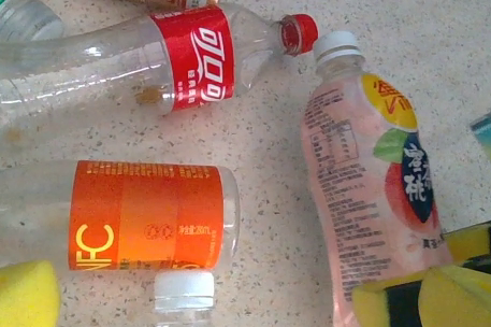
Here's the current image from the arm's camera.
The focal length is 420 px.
To get the pink bottle located at (366, 159) more centred, should the arm rotate the camera a bit left?
no
Bucketing x into two bins where bin 0 is the left half, which does the pink bottle located at (366, 159) fall in, column 0 or column 1?
column 1
